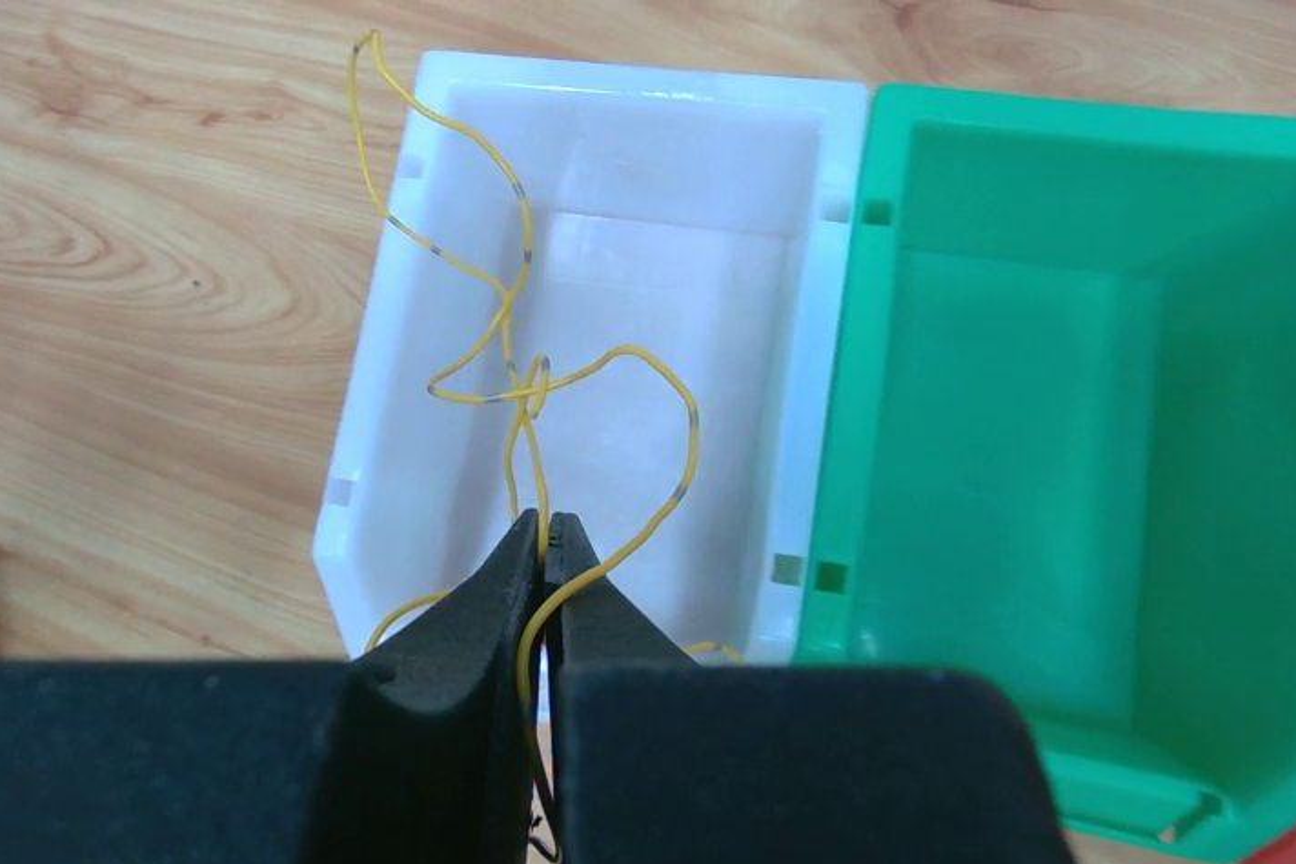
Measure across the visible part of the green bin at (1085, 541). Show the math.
Physical size ≈ 18.4 cm
Edges: (1070, 824), (1128, 108)
Size in pixels = √((1128 − 1070)² + (824 − 108)²) = 718 px
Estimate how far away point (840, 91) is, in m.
0.198
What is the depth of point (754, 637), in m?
0.181
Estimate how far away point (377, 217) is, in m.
0.297
